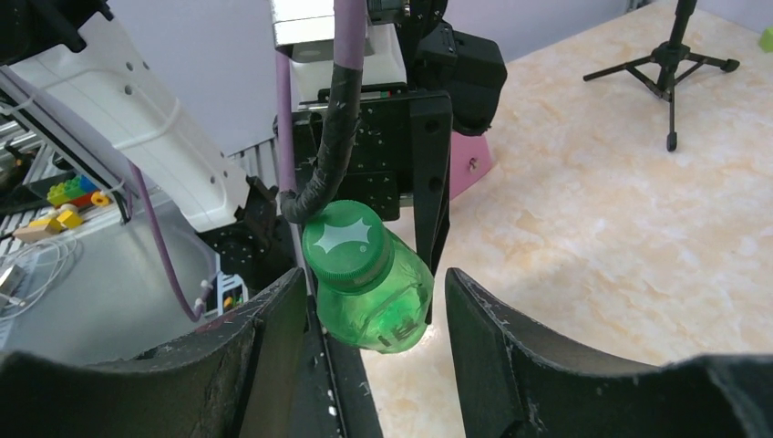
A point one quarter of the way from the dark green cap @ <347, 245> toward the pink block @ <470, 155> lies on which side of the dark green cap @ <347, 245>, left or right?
right

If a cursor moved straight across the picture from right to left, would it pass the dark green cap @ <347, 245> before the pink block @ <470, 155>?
no

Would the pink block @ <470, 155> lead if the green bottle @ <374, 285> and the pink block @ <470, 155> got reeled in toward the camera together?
no

